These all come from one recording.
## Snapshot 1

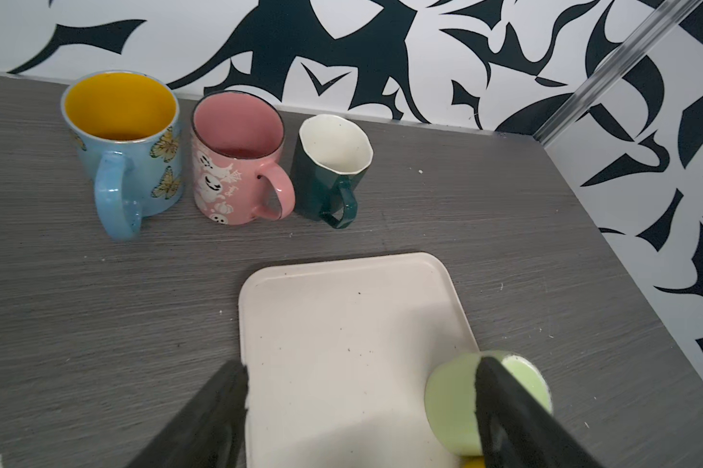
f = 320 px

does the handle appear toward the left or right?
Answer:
Left.
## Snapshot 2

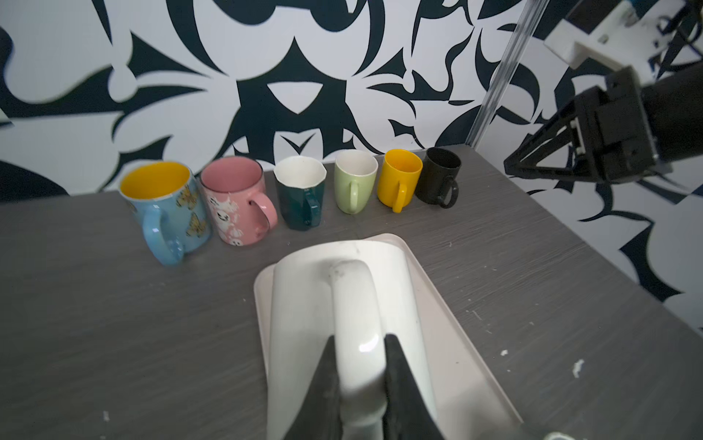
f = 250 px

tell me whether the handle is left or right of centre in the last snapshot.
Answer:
Left.
